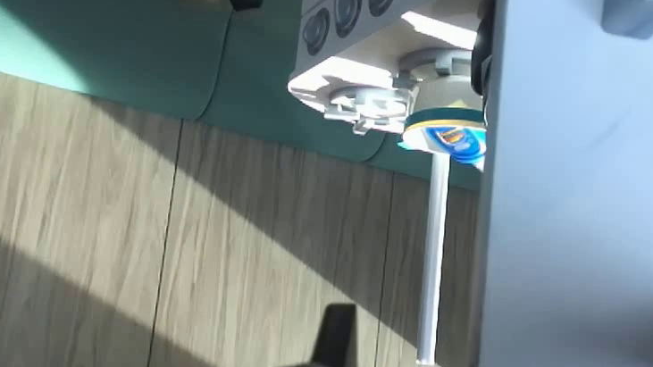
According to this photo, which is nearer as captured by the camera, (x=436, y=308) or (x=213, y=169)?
(x=436, y=308)

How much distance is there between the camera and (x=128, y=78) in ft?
6.97

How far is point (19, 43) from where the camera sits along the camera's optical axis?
77.61 inches

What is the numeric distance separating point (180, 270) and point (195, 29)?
813 millimetres

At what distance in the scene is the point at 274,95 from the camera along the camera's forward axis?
7.844 ft

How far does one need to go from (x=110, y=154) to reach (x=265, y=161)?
0.55m

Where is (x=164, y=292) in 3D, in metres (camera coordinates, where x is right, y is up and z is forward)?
(-0.550, -0.379, 2.319)

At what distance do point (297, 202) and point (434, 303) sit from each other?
1664mm

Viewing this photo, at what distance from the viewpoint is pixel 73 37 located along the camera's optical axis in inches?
79.55

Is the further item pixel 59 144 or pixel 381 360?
pixel 381 360

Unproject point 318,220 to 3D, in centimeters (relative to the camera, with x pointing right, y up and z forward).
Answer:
(-2.9, -14.8, 263.4)

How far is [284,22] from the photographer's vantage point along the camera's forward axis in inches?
86.74

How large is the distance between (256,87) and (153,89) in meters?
0.35

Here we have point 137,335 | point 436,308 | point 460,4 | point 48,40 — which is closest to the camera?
point 460,4

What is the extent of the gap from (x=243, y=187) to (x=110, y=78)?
24.03 inches

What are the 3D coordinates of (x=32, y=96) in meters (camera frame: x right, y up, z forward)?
(-0.886, 0.258, 2.164)

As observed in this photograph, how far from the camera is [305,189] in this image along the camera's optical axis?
8.573ft

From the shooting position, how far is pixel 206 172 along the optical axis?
242.1 cm

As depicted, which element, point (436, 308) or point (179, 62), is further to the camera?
point (179, 62)

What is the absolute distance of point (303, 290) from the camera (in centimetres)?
256.8

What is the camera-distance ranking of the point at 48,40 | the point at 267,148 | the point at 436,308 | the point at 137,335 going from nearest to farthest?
the point at 436,308 < the point at 48,40 < the point at 137,335 < the point at 267,148

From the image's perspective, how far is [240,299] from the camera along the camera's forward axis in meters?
2.45

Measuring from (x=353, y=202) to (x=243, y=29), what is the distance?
0.86 m
